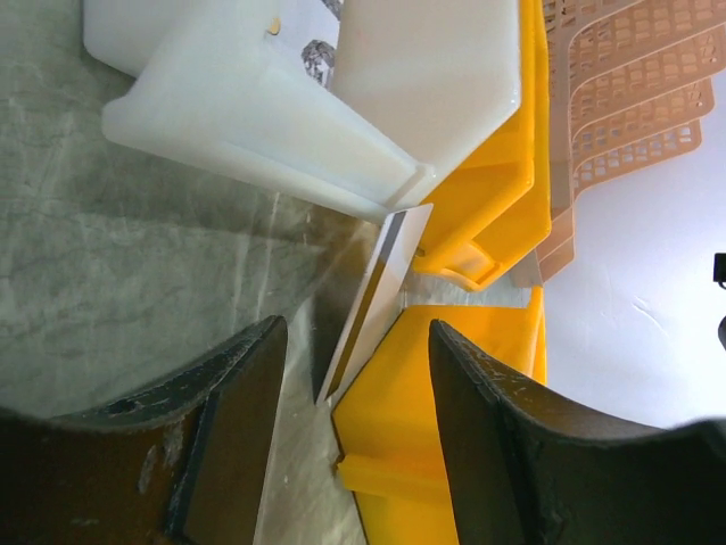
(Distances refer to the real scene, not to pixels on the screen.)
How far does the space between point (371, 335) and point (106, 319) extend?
123 millimetres

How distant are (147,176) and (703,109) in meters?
0.793

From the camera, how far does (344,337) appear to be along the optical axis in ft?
0.551

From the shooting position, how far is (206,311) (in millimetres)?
129

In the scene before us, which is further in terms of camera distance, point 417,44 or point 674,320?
point 674,320

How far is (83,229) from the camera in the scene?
97 mm

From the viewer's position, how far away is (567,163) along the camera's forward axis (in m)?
0.427

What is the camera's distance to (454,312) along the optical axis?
9.72 inches

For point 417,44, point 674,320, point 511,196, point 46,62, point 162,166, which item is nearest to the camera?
point 46,62

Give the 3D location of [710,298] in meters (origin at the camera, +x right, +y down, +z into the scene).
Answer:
(0.567, 0.043, 0.719)

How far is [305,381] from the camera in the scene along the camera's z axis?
174 millimetres

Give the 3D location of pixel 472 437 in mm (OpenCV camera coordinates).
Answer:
(23, 35, 94)

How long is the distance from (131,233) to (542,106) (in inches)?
11.33

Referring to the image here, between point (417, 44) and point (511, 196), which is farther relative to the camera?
point (511, 196)

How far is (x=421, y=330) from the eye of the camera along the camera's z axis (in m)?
0.238

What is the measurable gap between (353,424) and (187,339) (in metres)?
0.092

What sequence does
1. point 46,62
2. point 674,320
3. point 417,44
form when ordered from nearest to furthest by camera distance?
1. point 46,62
2. point 417,44
3. point 674,320

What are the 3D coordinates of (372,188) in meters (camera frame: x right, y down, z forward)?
(0.003, -0.028, 0.148)

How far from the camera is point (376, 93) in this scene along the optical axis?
0.568 ft

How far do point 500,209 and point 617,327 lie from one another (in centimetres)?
70.4

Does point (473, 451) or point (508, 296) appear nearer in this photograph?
point (473, 451)

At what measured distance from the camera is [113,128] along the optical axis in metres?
0.075

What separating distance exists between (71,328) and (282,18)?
11.3 centimetres
